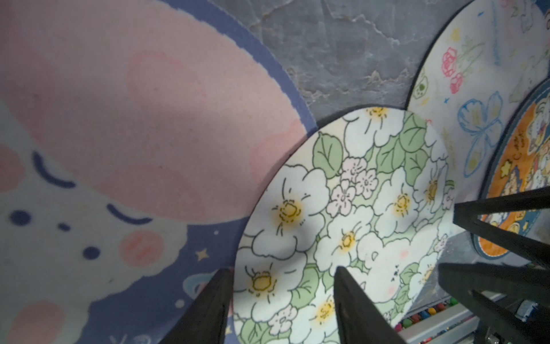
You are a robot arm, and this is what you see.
Distance from camera: which is greater, the spot at (108,234) or the spot at (369,146)?
The spot at (369,146).
How far does the camera sit from the spot at (190,269)? A rough figure will do.
~9 cm.
Identify whichever of the spot at (302,154) and the spot at (422,73) lies farther from the camera.
The spot at (422,73).
Please give distance of the spot at (292,242) from the spot at (422,73). A rough figure will do.
~12 cm.
Judging from the image, how far is the spot at (108,234) from the spot at (369,146)? A rough figure will do.
~13 cm.
Need depth of the spot at (186,250) from the camera. A rough figure will do.
~9 cm.
camera to the spot at (292,242) distance pls
A rough figure will do.
~10 cm.
